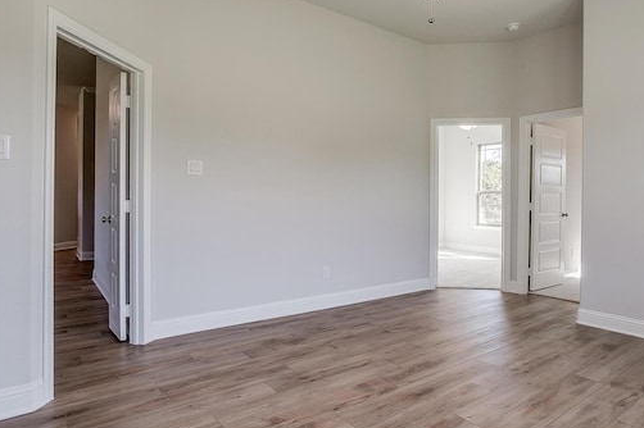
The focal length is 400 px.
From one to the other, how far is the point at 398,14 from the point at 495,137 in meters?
4.82

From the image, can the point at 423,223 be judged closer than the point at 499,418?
No

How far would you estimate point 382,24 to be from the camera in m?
4.51

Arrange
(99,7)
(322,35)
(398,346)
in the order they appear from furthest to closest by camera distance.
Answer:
(322,35) > (398,346) > (99,7)

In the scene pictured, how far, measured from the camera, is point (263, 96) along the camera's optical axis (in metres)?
3.76

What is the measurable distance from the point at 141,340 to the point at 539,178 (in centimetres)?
474

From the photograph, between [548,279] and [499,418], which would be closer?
[499,418]

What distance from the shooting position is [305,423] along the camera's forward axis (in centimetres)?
214

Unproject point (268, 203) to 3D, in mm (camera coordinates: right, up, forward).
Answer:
(-506, 109, 3844)

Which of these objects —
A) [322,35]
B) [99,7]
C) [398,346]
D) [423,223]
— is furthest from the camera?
[423,223]

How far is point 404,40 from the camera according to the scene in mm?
4837

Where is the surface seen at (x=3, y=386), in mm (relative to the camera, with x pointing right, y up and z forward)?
(-1655, -893, 2169)

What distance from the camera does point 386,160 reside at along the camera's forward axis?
15.4ft

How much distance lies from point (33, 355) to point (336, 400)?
5.52ft

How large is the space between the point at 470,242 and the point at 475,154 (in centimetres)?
194

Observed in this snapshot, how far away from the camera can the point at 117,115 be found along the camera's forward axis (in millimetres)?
3409

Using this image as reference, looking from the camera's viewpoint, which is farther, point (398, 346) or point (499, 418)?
point (398, 346)

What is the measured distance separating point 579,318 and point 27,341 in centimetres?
432

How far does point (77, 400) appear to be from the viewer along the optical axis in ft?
7.81

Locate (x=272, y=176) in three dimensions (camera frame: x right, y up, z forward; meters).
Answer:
(-0.47, 0.37, 3.85)

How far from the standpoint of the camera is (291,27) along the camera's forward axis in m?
3.93

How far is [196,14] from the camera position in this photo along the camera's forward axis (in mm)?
3380

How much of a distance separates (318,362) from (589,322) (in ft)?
8.61
